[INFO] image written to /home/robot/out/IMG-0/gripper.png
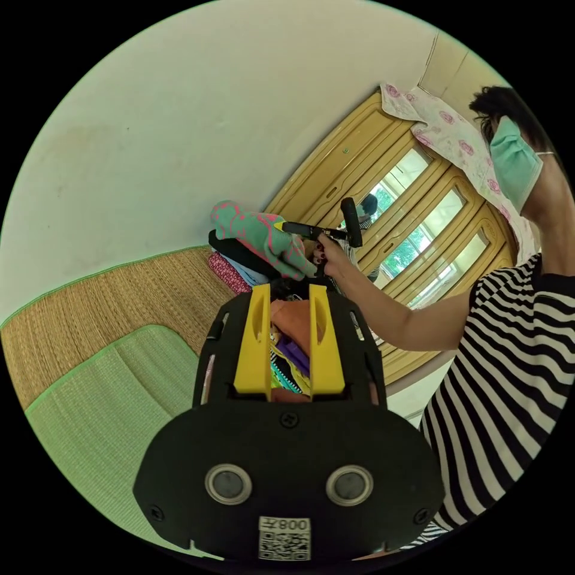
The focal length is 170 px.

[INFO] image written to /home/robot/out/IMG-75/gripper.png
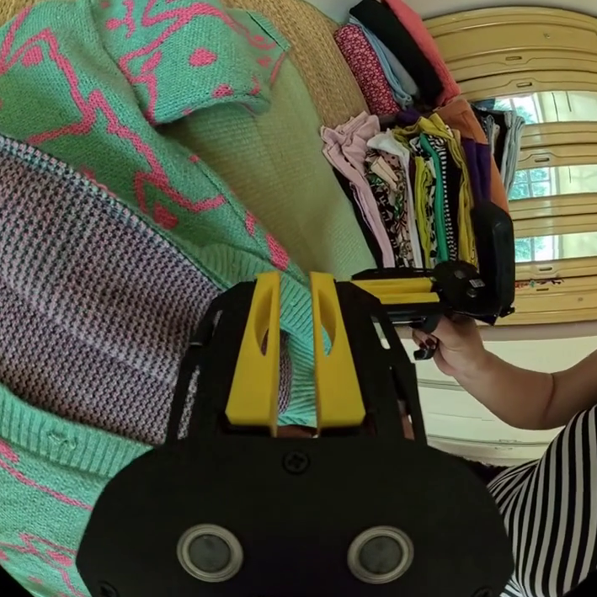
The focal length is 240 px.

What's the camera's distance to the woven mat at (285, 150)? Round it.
32 centimetres
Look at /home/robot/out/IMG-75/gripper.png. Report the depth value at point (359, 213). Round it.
50 centimetres
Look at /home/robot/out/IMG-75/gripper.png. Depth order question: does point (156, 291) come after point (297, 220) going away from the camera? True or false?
false
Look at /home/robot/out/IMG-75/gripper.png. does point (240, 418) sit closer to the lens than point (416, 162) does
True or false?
true
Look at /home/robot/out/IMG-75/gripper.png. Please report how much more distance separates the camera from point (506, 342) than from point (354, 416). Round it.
123 centimetres
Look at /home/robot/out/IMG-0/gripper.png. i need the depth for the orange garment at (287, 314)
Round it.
50 centimetres
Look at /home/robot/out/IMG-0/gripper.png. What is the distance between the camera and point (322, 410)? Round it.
5 centimetres
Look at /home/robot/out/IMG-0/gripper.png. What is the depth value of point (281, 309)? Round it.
50 centimetres
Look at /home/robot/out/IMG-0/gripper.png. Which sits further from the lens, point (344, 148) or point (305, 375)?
point (344, 148)
